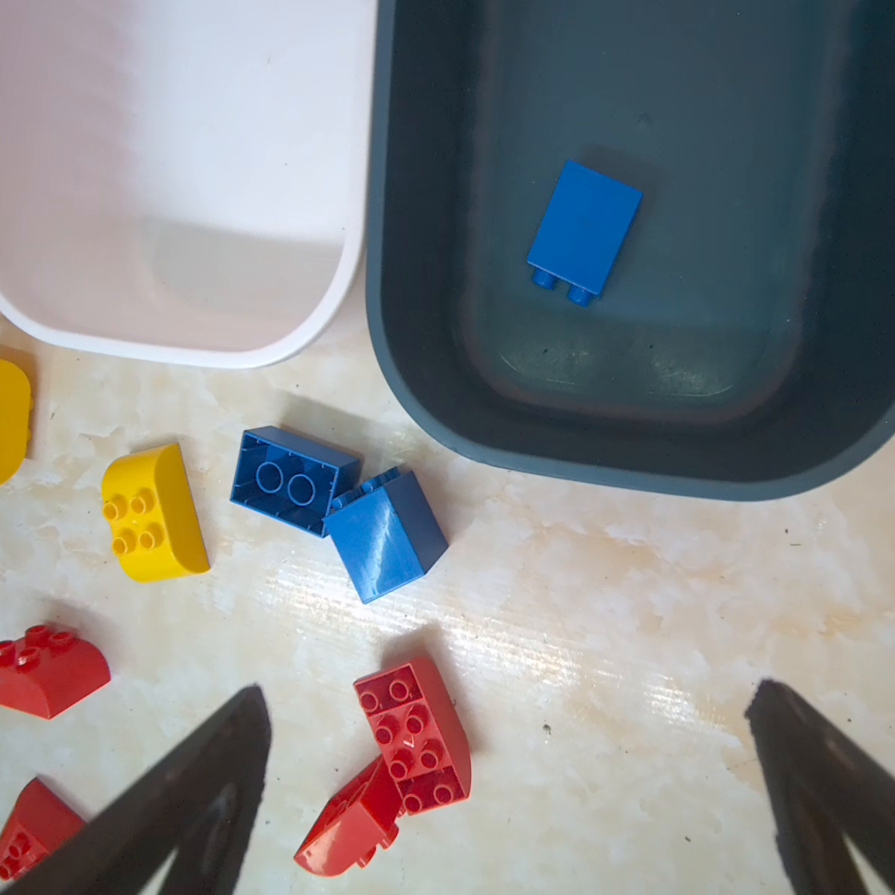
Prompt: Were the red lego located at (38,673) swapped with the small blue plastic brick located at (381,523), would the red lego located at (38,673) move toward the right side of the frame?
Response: Yes.

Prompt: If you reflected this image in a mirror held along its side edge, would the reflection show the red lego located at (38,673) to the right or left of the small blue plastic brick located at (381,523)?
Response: Right.

